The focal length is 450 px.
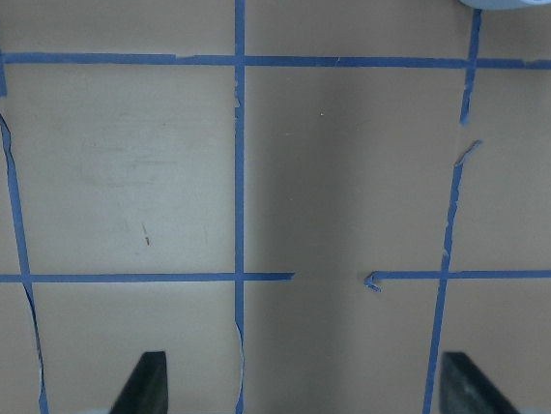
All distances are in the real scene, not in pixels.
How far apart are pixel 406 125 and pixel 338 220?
126 millimetres

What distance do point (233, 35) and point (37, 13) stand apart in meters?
0.191

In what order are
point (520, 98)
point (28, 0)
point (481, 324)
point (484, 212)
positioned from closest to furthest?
point (28, 0)
point (520, 98)
point (484, 212)
point (481, 324)

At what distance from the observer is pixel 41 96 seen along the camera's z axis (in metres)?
0.447

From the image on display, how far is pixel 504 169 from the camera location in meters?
0.499

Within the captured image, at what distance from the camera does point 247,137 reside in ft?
1.551

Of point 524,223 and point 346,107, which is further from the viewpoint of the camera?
point 524,223

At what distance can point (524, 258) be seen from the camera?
0.532 meters

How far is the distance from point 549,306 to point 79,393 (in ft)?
1.924

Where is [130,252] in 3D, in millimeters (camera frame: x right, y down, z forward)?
(-164, 52, 501)

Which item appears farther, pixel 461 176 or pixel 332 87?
pixel 461 176

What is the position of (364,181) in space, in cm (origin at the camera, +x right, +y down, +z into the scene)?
(9.8, -2.8, 49.4)

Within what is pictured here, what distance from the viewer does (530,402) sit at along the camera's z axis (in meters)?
0.594

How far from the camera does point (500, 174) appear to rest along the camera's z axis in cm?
50.1

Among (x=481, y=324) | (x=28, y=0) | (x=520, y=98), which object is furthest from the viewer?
(x=481, y=324)

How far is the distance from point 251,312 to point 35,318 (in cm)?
25.2

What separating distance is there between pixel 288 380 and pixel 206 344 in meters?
0.114

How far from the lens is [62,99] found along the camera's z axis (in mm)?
449

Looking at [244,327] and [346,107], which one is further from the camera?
[244,327]

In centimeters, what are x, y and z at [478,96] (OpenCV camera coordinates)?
(21.4, -11.7, 47.4)

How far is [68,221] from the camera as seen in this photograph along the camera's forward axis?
1.597 ft

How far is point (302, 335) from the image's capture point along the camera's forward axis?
0.544m

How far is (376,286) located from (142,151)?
30.7 centimetres
